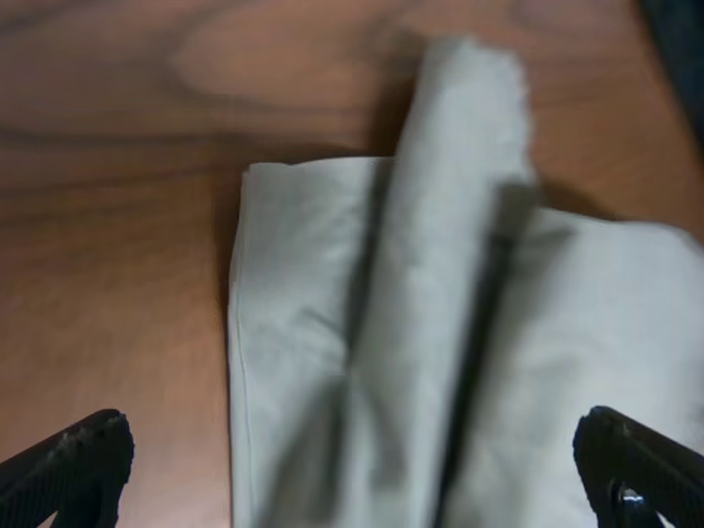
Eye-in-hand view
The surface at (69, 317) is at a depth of 17.9 centimetres.
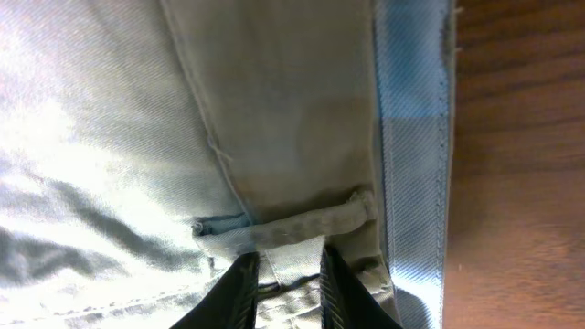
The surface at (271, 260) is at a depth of 10.4 centimetres.
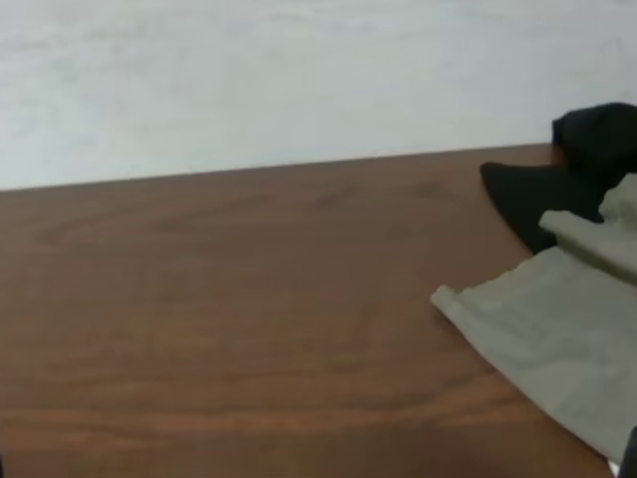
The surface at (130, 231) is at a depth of 52.9 centimetres.
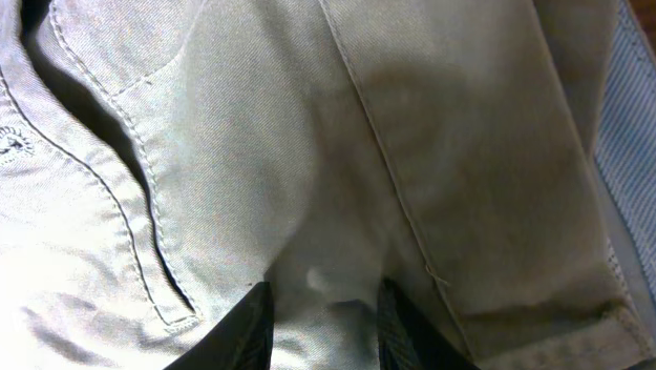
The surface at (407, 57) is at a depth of 8.3 centimetres.
